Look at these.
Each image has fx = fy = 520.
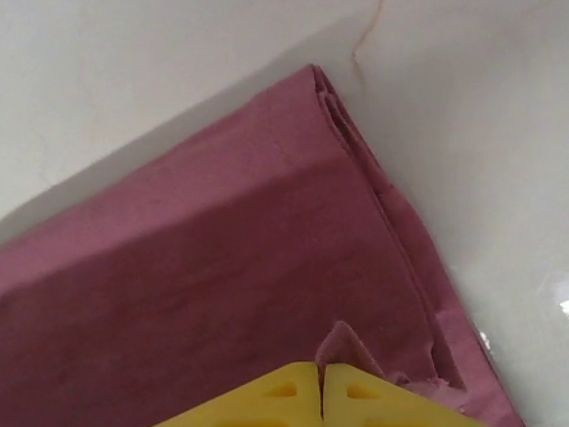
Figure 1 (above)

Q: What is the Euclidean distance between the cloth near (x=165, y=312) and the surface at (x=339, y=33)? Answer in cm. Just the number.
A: 11.1
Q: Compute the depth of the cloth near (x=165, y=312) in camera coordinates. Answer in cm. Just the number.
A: 18.4
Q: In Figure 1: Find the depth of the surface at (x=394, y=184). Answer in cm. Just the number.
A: 15.9
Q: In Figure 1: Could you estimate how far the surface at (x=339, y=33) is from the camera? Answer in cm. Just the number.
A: 15.2
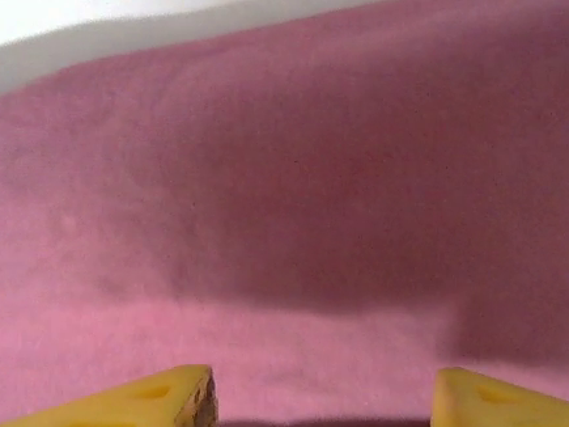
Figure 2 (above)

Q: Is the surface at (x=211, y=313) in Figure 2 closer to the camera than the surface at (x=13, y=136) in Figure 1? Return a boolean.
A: true
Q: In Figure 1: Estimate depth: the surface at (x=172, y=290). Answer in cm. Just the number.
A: 18.2
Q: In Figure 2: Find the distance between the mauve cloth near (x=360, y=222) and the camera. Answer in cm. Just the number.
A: 10.3
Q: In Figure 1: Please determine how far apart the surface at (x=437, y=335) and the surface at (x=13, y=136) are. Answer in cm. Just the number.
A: 15.9
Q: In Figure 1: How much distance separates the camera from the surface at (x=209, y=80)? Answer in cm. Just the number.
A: 16.4
